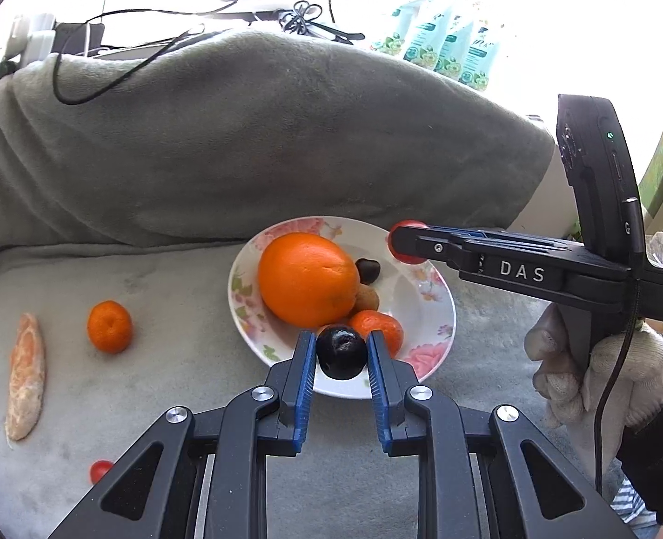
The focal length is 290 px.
Give me the depth of pixel 338,507. Answer in cm. A rough figure will do. 12 centimeters.
Pixel 417,108 is how far from the camera? Answer in cm. A rough figure will do. 23 centimeters.
please estimate depth for pixel 292,163
Answer in cm. A rough figure will do. 23 centimeters.
How far do you reckon pixel 488,381 is from pixel 292,163? Answer in cm. A rough figure will do. 25 centimeters.
What's the z-distance of pixel 186,93 from the camera? Answer in cm. A rough figure will do. 15 centimeters.
What depth does the camera see pixel 222,328 at? Answer in cm. A rough figure will do. 20 centimeters.
